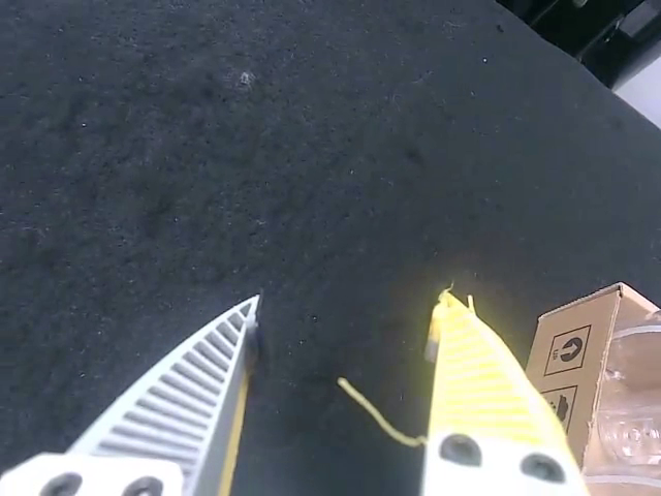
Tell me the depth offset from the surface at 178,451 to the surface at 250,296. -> 0.129 metres
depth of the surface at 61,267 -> 0.193 metres
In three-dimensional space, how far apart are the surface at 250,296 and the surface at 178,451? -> 0.129 metres
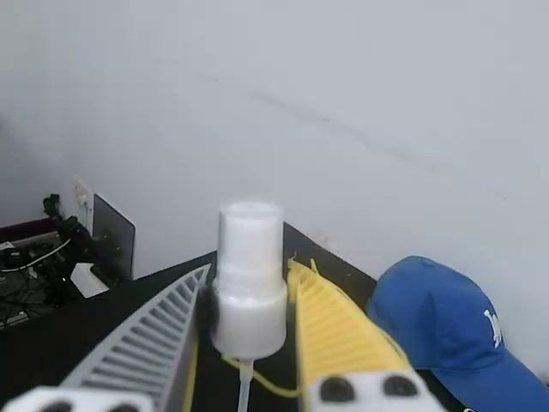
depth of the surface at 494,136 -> 0.529 metres
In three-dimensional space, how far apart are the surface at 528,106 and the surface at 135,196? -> 1.136 metres
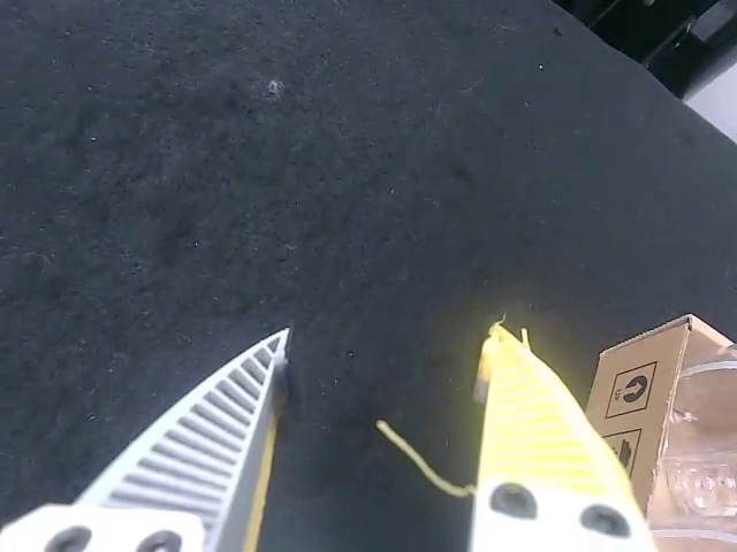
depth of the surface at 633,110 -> 0.348 metres
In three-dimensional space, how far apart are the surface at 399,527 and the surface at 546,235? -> 0.166 metres
